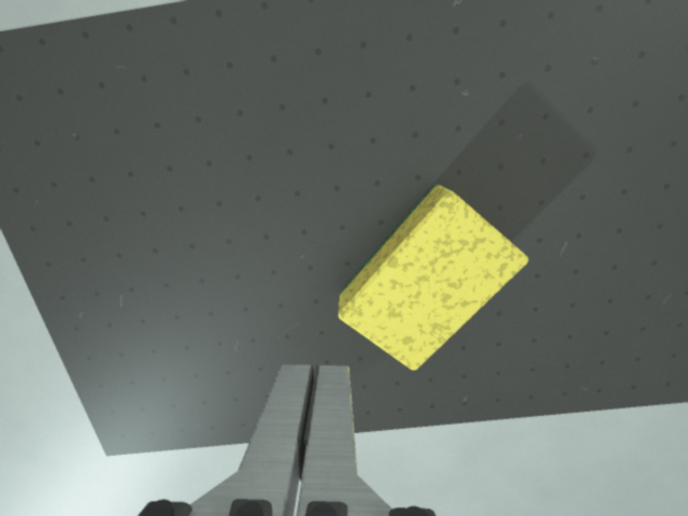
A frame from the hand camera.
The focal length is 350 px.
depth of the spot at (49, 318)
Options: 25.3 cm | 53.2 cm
25.3 cm

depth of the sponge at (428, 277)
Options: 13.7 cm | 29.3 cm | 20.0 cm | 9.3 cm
20.0 cm

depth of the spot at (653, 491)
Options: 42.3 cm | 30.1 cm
30.1 cm

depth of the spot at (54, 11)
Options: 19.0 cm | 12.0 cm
19.0 cm

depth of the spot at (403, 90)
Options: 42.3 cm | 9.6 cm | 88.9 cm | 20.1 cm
20.1 cm

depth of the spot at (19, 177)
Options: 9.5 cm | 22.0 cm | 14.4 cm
22.0 cm

